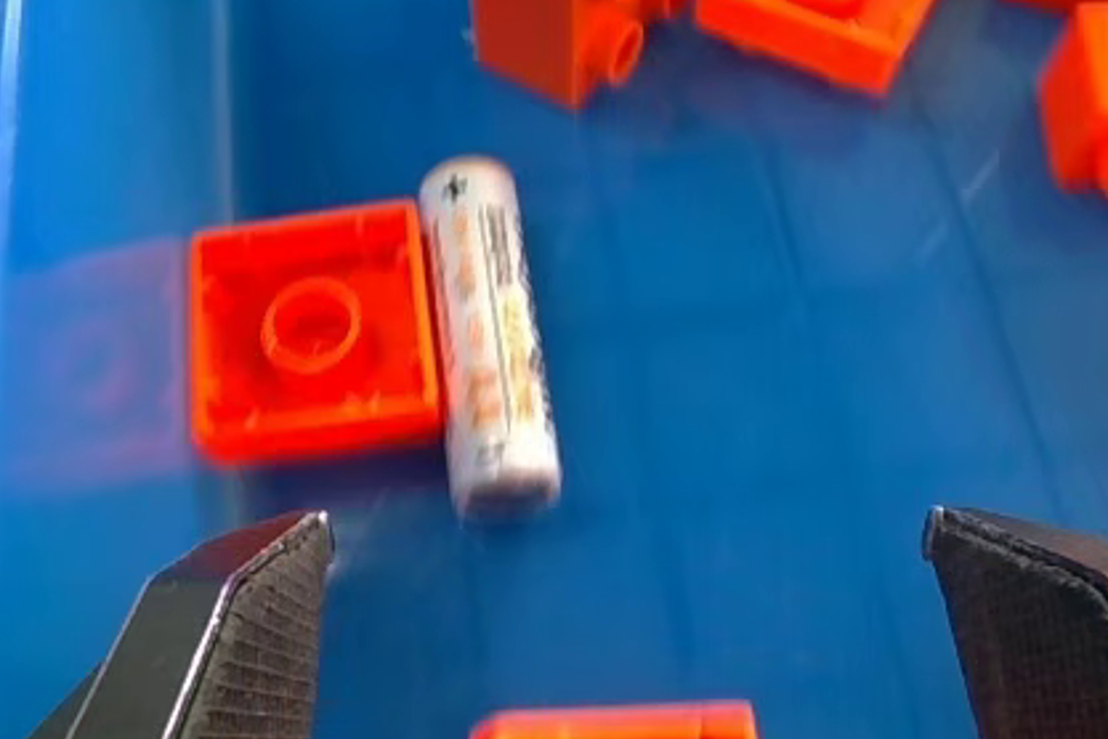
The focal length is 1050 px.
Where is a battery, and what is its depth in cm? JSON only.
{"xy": [503, 447], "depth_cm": 13.5}
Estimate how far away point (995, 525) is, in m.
0.092
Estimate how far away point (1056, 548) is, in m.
0.080
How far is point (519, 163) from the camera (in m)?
0.168
